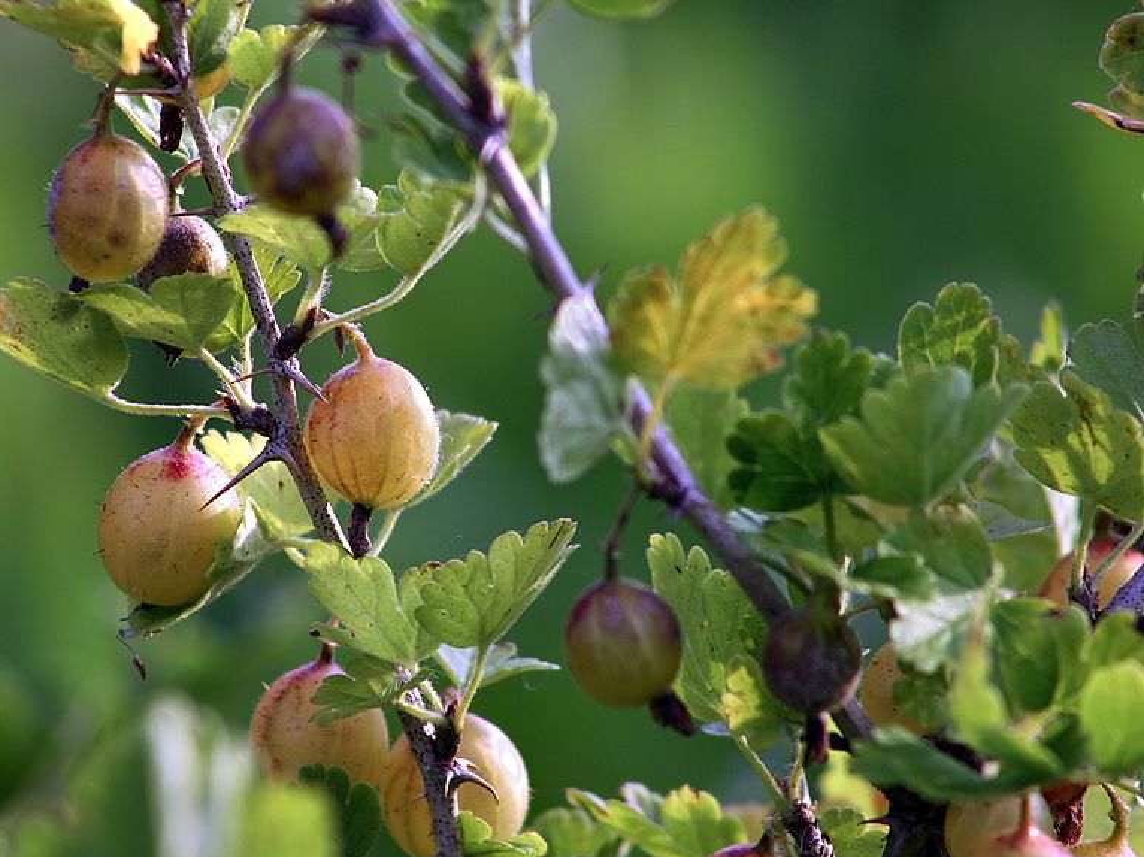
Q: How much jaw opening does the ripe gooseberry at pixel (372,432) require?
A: 0.016 m
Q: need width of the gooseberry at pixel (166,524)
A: 0.015 m
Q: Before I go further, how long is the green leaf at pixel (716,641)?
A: 0.027 m
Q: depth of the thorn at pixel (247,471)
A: 0.286 m
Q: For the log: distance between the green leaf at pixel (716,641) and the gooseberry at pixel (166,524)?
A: 0.066 m
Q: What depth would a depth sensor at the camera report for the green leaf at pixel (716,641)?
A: 0.286 m
